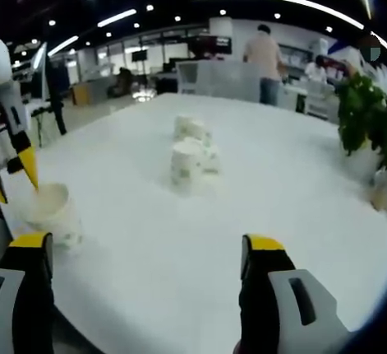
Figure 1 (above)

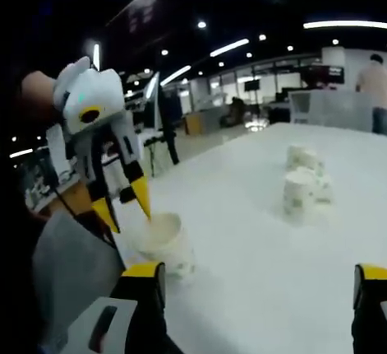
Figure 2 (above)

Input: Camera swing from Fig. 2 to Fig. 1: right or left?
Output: right
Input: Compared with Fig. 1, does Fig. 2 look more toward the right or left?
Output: left
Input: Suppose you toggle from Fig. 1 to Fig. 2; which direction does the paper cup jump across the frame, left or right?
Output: right
